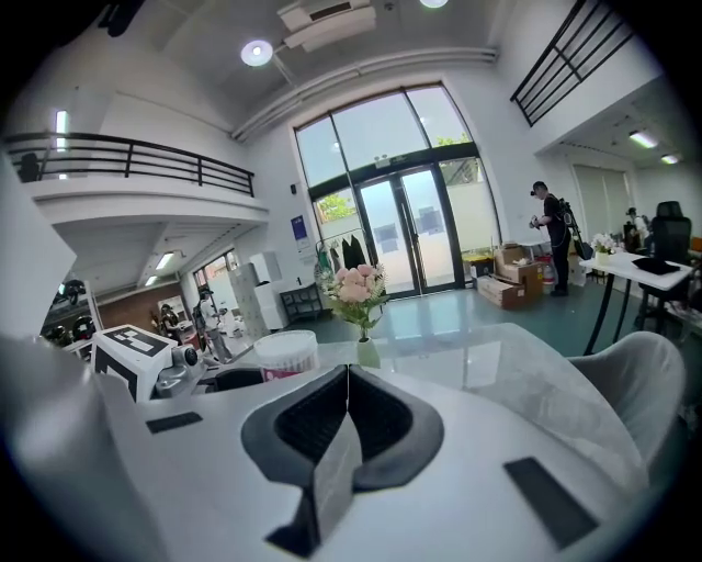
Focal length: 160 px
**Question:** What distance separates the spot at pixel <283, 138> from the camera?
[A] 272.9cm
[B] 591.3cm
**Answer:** [A] 272.9cm

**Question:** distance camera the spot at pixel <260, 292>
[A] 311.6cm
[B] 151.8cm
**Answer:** [A] 311.6cm

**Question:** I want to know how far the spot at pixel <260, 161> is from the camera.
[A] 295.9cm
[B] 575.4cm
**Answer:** [A] 295.9cm

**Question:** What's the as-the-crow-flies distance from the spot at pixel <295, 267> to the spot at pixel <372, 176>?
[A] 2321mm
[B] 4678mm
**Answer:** [A] 2321mm

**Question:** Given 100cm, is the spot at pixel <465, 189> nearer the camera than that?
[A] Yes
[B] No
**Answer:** [B] No

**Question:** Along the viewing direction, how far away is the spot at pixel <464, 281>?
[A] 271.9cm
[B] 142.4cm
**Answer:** [A] 271.9cm

